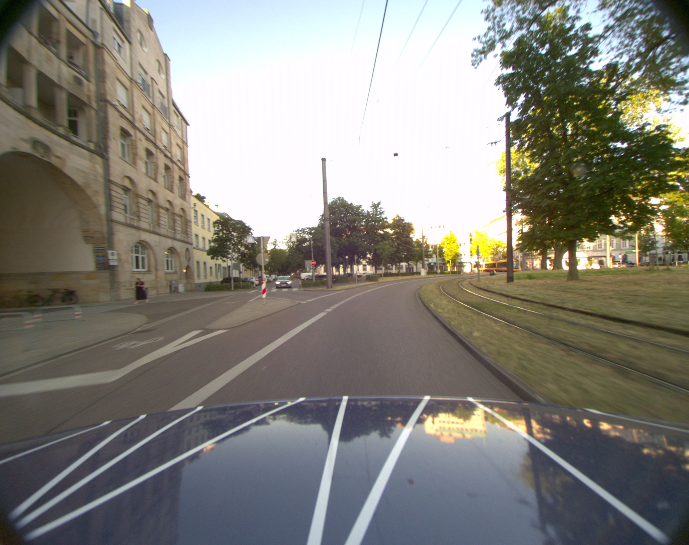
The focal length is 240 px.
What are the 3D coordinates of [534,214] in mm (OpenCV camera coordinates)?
(11164, -3560, 14317)

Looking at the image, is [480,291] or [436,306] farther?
[480,291]

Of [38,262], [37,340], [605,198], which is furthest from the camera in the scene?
[38,262]

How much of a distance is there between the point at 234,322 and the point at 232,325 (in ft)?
1.09

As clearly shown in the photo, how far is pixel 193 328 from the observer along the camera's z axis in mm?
7691

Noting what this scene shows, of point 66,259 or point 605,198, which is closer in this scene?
point 605,198

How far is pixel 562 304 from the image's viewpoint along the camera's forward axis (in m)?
8.03

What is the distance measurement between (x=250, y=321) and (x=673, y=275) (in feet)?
70.6

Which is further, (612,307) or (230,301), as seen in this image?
(230,301)

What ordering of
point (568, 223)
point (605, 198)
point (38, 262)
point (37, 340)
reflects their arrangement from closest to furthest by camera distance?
point (37, 340)
point (568, 223)
point (605, 198)
point (38, 262)

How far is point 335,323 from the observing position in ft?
25.0

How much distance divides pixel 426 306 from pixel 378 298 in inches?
163

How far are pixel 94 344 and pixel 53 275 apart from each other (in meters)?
15.2

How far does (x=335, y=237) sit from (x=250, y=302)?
2231 cm

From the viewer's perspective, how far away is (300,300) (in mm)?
14138

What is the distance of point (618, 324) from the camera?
5683 millimetres

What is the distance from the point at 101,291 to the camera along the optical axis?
15.9 m

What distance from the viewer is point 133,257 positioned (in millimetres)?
18962

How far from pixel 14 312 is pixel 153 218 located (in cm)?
1086

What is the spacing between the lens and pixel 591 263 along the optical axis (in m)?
66.7

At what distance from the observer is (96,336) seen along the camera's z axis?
7158mm

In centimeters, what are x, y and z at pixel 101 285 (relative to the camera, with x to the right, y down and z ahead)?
(-1607, 64, 1592)

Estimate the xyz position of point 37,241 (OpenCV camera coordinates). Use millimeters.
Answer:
(-19398, -2103, 15205)
